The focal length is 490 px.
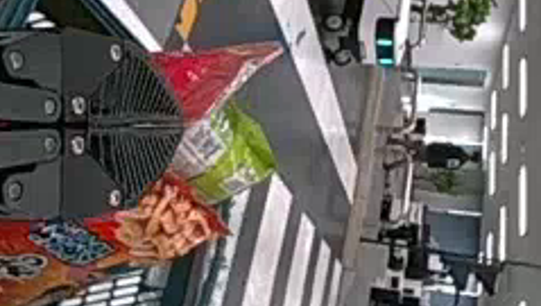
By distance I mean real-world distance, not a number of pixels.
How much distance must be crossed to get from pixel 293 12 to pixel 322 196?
2.06 m

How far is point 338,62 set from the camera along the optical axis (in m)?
4.70

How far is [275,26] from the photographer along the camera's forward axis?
3208 mm

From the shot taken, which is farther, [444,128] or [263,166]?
[444,128]

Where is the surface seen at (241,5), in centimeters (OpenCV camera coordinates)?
(-15.5, -80.6, 267.4)

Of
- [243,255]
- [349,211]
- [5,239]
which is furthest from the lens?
[349,211]

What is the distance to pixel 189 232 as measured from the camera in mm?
365

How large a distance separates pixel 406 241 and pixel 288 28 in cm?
639.0

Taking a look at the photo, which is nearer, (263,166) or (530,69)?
(263,166)

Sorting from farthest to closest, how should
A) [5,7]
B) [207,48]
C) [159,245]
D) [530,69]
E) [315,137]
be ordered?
1. [530,69]
2. [315,137]
3. [207,48]
4. [159,245]
5. [5,7]

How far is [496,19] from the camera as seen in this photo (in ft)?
37.28

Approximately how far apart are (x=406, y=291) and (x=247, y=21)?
7.94m

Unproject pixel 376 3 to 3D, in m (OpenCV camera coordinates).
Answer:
(0.954, -1.340, 4.250)

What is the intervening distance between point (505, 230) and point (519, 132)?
2039 mm

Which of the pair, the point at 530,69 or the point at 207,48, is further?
the point at 530,69

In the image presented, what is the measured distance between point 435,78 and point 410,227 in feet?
22.55

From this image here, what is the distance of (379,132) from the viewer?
23.912 ft

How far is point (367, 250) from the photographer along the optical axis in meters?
6.64

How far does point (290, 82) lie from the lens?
3632 millimetres

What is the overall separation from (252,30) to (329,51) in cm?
192.5

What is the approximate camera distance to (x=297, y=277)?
433.1cm

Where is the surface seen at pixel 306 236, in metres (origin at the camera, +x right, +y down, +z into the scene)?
(0.340, 0.754, 4.488)

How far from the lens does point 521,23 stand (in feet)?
32.04
